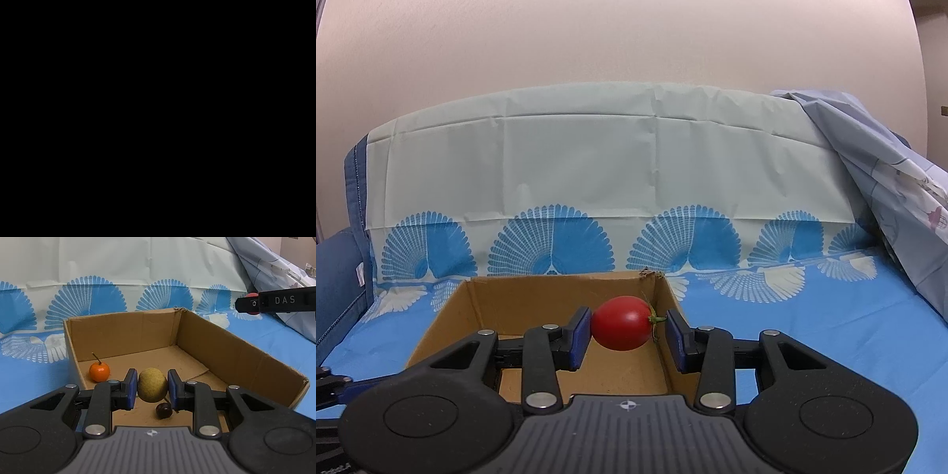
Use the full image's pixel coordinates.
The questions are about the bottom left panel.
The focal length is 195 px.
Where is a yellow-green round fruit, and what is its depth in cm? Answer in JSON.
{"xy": [152, 384], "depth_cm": 12.9}
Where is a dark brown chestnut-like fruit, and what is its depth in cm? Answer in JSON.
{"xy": [164, 410], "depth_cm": 27.9}
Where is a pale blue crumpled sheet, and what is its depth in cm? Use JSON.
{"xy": [263, 257], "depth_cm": 85.5}
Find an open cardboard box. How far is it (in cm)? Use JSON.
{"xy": [237, 353], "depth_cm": 34.9}
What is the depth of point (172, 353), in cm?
47.1
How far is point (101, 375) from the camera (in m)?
0.337
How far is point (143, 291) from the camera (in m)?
0.677
